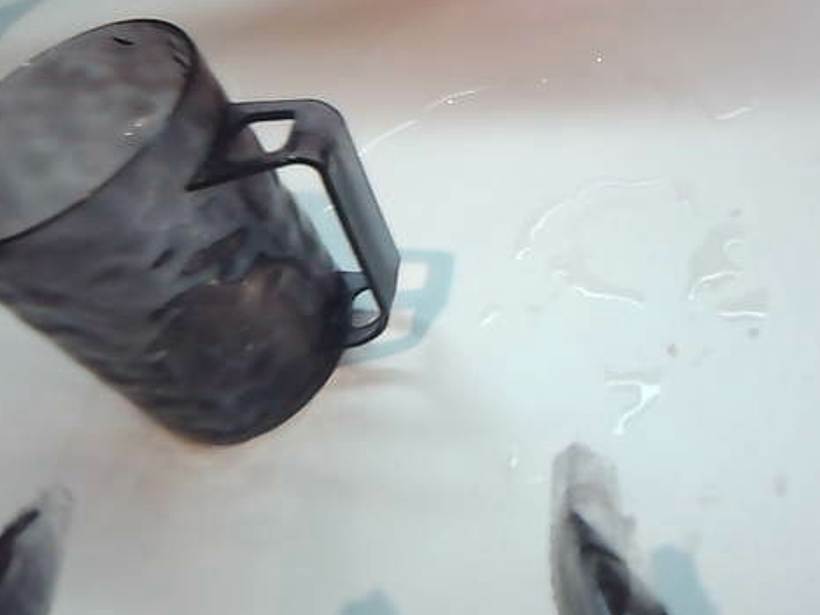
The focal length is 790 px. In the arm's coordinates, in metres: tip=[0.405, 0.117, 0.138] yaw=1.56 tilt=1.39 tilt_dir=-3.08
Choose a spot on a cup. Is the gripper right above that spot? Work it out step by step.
Cup: at (148, 253)
Spot straight below the gripper: below the image
Offset right in the image ≈ -0.052 m
Offset up in the image ≈ 0.076 m
Image right, in the arm's axes = (cos(yaw), sin(yaw)) = (cos(1.56), sin(1.56)) = (0.011, 1.000)
Image up, in the arm's axes = (-sin(yaw), cos(yaw)) = (-1.000, 0.011)
Move = offset right * image right + offset up * image up = -0.052 * (0.011, 1.000) + 0.076 * (-1.000, 0.011) = (-0.077, -0.051) m
Goal = tip + move = (0.405, 0.117) + (-0.077, -0.051) = (0.328, 0.066) m
Distance to move = sqrt((-0.077)^2 + (-0.051)^2) = 0.092 m
Lined up (within 0.02 m)? 0.092 >= 0.02, so no
